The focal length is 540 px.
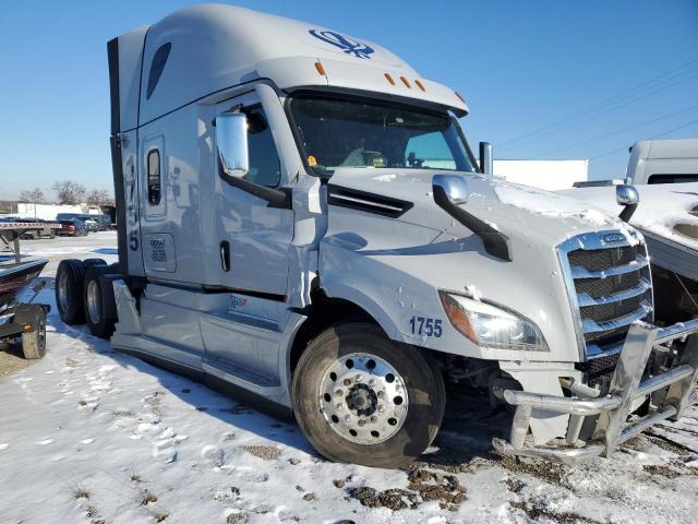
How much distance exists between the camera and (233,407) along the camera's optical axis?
4730mm

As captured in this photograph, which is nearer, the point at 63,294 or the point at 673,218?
the point at 673,218

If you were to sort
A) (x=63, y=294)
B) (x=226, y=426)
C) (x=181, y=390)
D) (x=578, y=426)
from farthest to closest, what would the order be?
(x=63, y=294) > (x=181, y=390) > (x=226, y=426) > (x=578, y=426)

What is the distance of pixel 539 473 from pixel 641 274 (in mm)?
1558

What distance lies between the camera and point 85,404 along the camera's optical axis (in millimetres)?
4746

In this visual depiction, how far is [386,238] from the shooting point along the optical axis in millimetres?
3469

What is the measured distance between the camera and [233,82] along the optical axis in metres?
4.47

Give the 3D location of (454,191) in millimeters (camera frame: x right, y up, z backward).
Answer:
(592, 396, -3066)

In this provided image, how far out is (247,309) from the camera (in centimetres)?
452

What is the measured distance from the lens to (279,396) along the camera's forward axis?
4000mm

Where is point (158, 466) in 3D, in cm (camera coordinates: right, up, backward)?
(-125, -134, -357)

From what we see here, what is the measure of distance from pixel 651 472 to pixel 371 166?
282 centimetres

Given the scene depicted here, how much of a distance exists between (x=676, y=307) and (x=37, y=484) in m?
5.20

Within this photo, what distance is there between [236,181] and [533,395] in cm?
281

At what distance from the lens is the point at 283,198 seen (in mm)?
4023

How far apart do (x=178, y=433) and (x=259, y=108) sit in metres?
2.56

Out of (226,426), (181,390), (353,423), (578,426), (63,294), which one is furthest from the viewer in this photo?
(63,294)

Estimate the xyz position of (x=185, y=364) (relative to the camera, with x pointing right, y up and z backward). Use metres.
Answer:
(-1.56, -0.98, -5.22)

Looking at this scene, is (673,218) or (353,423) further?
(673,218)

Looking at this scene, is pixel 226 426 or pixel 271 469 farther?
pixel 226 426

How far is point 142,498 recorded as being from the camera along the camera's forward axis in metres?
3.17

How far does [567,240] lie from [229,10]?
3649 mm

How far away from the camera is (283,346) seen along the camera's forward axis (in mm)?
3941
